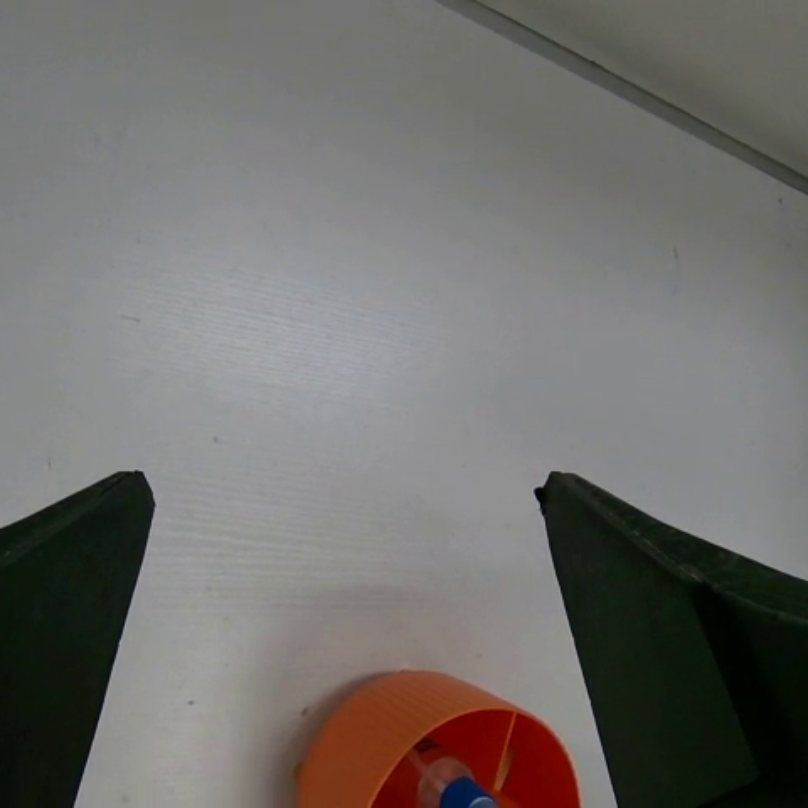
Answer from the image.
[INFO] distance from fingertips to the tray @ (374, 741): 0.24 m
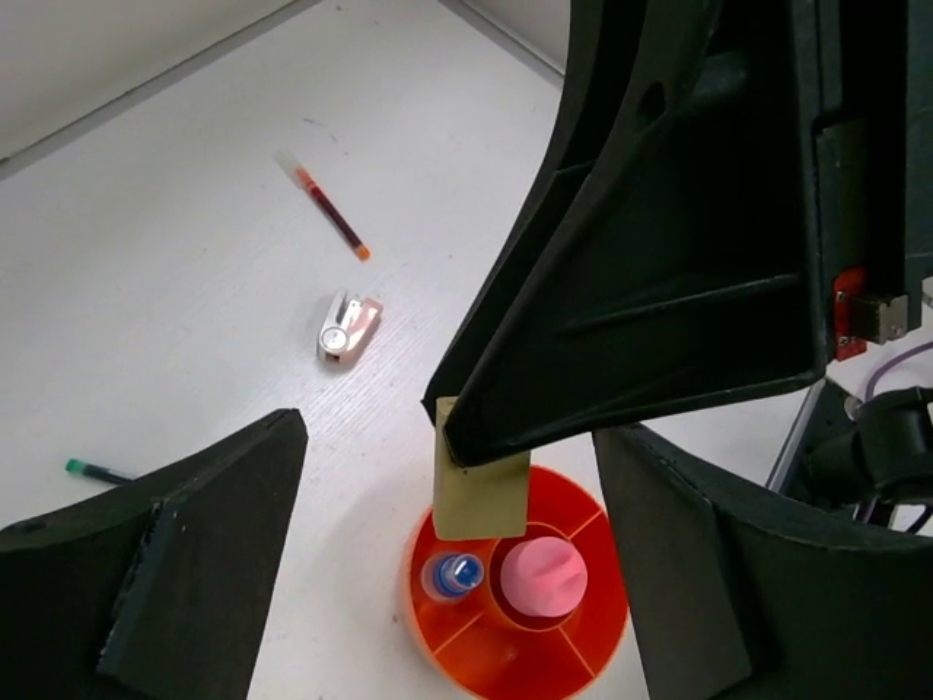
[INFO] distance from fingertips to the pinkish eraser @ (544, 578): 0.19 m
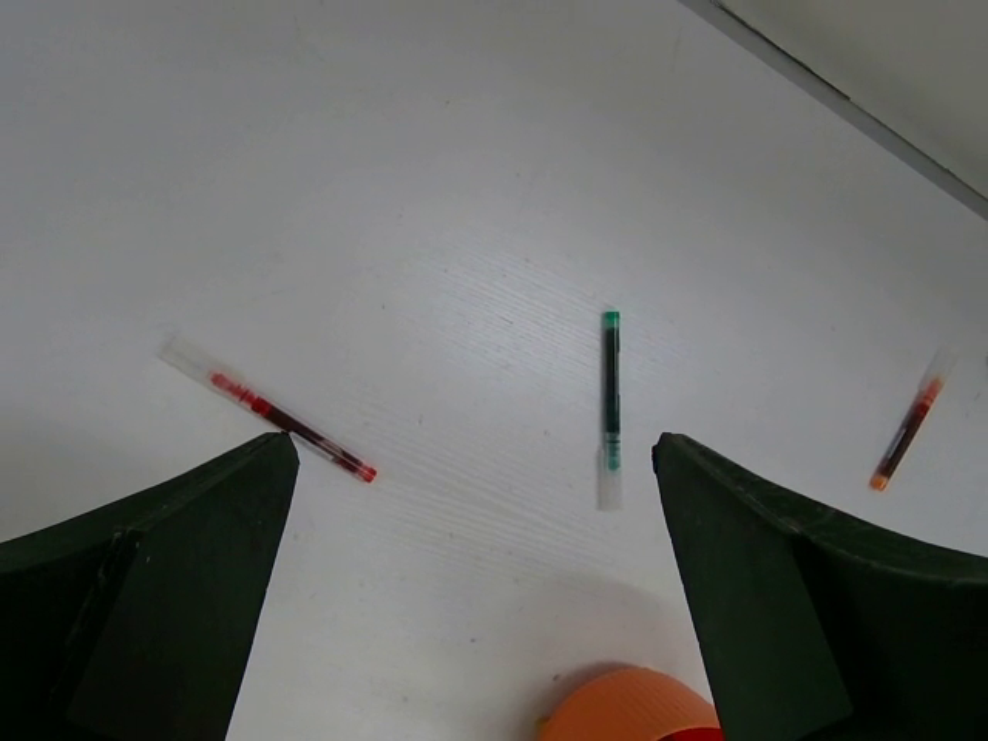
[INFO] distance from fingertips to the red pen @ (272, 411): 0.25 m
